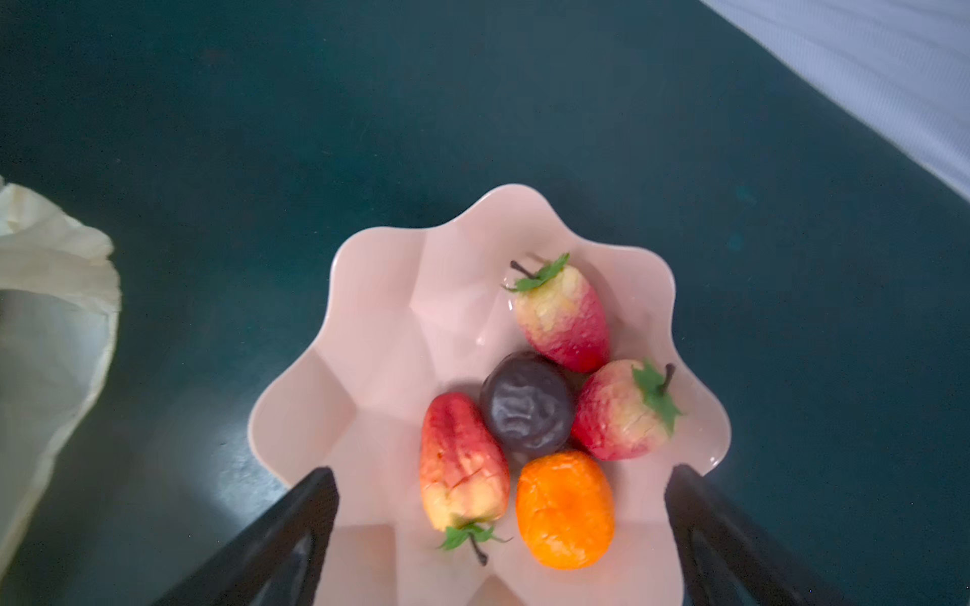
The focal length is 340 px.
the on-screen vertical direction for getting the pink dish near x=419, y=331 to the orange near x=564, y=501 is down
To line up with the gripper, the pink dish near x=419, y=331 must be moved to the right in this image.
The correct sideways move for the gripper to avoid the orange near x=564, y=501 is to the left.
